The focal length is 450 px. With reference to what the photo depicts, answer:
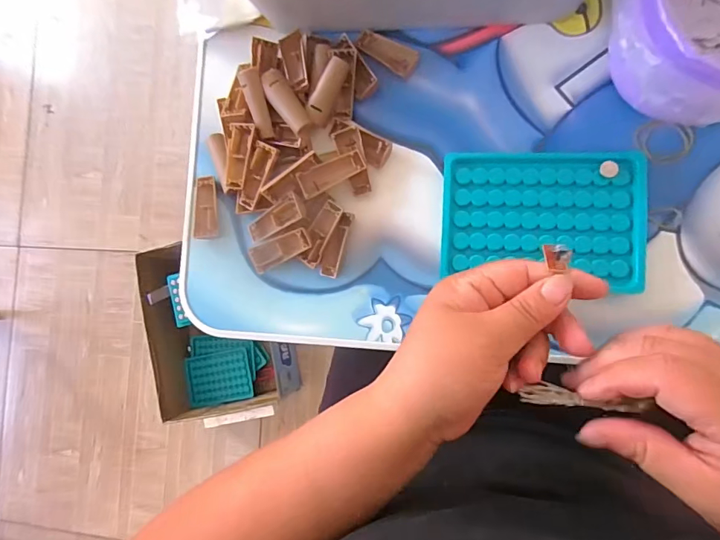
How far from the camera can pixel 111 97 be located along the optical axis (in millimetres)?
968

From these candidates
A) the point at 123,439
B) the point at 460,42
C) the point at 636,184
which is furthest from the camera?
the point at 123,439

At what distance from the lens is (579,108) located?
0.318 m

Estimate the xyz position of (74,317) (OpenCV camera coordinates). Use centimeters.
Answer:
(-61.3, 10.1, 95.5)

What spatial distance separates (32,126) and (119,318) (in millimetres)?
482

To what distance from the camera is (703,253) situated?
0.300 m

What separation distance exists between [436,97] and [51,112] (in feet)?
3.342

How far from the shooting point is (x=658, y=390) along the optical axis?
0.633 feet

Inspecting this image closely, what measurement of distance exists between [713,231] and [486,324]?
0.195 m

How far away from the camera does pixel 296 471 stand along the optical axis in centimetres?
24.4

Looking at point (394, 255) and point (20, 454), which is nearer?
point (394, 255)

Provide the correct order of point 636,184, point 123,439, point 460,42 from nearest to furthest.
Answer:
point 636,184 → point 460,42 → point 123,439

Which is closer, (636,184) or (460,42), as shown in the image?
(636,184)

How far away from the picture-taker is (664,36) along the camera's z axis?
0.762 ft

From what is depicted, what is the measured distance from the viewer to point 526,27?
330mm

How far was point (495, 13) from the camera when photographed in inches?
13.08

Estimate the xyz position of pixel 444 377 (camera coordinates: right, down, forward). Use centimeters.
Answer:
(4.2, 5.4, 22.4)

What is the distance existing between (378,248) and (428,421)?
14.4cm

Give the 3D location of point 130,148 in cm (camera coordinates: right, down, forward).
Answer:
(-49.9, -26.4, 96.8)

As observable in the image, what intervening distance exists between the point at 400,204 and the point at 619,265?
6.09 inches

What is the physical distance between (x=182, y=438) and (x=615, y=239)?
2.896 ft

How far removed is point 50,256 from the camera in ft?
3.157
